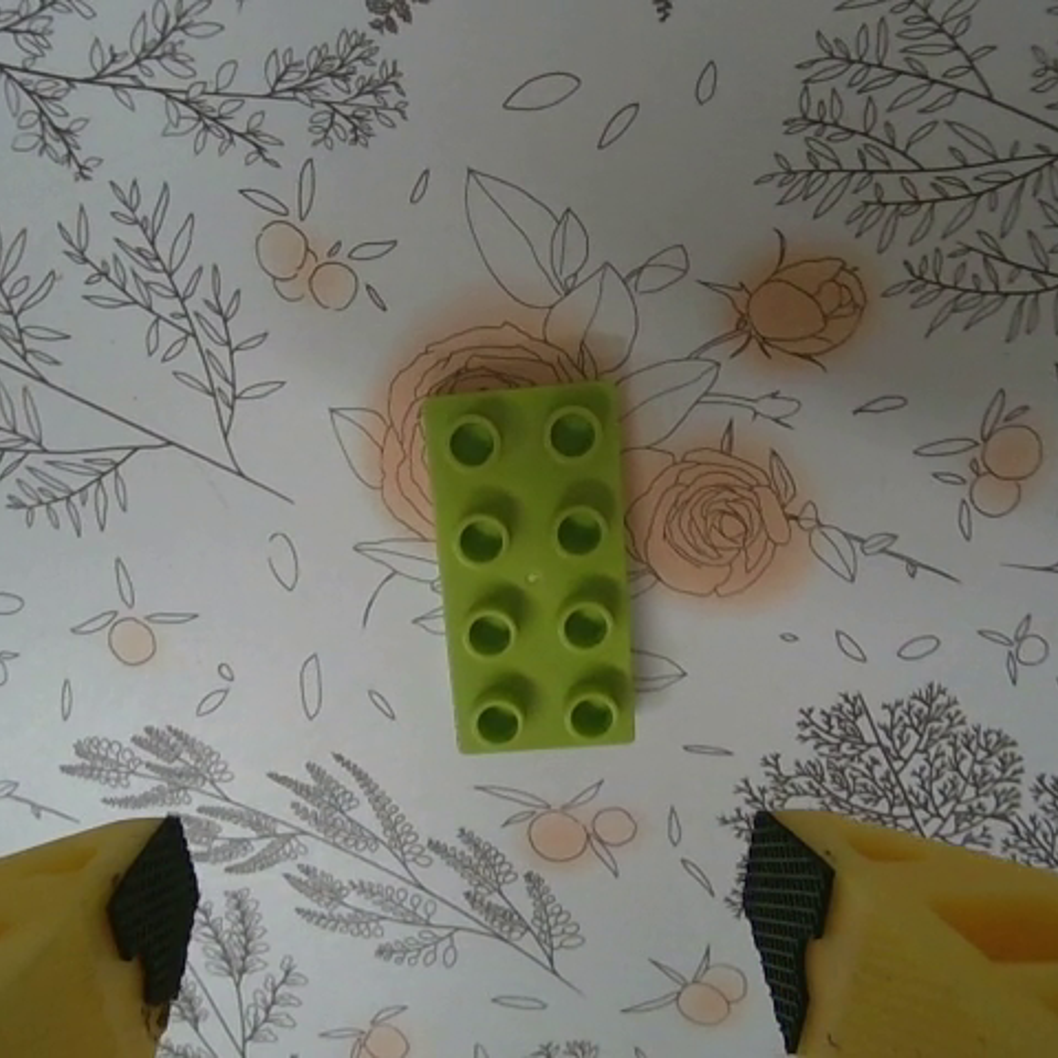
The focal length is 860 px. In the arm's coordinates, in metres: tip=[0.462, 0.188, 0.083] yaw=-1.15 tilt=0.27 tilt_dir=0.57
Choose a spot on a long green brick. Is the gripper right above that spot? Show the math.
Long green brick: pixel (532, 569)
Where the gripper would land: (479, 674)
Offset right in the image ~ 0.009 m
Offset up in the image ~ 0.019 m
Image right, in the arm's axes = (cos(yaw), sin(yaw)) = (cos(-1.15), sin(-1.15)) = (0.408, -0.913)
Image up, in the arm's axes = (-sin(yaw), cos(yaw)) = (0.913, 0.408)
Move = offset right * image right + offset up * image up = 0.009 * (0.408, -0.913) + 0.019 * (0.913, 0.408) = (0.021, 0.000) m
Target = tip + move = (0.462, 0.188) + (0.021, 0.000) = (0.483, 0.188) m
Distance to move = sqrt(0.021**2 + 0.000**2) = 0.021 m
Lined up (within 0.02 m)? 0.021 >= 0.02, so no
